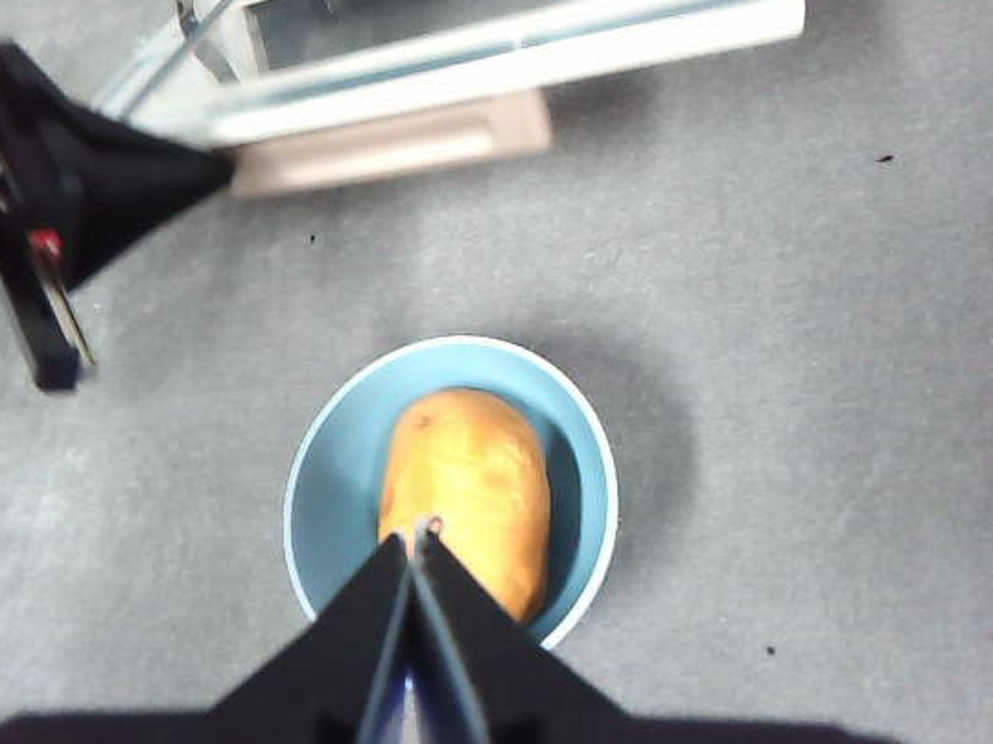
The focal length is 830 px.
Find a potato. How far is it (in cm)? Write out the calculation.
Pixel: (463, 488)
Opposite edges: (384, 488), (550, 513)
Apparent span = sqrt((550 - 384)^2 + (513 - 488)^2) = 168 px
True span ≈ 5.7 cm
Distance from the camera = focal length * true span / apparent span = 830 * 5.7 / 168 = 28.2 cm
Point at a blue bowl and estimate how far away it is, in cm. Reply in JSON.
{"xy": [330, 503], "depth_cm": 32.0}
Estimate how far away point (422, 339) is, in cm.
36.9
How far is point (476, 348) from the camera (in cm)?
29.7
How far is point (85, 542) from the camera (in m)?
0.41
